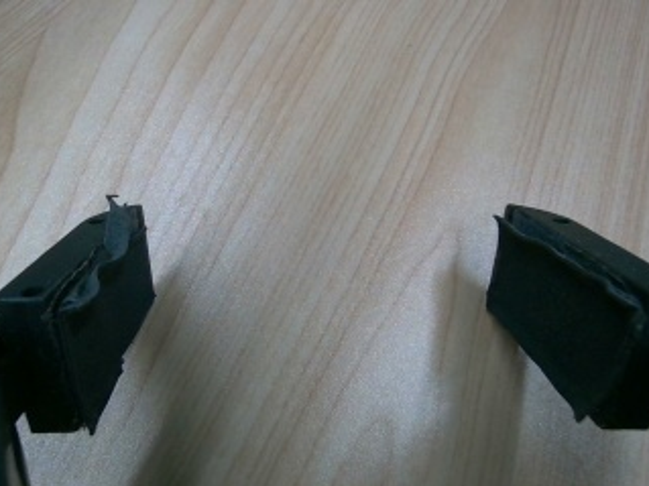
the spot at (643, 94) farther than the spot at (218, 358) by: 3.9cm.
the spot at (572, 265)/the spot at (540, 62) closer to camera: The spot at (572, 265).
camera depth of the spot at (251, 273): 10.3cm.
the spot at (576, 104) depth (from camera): 13.1cm.
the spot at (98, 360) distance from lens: 6.9cm.
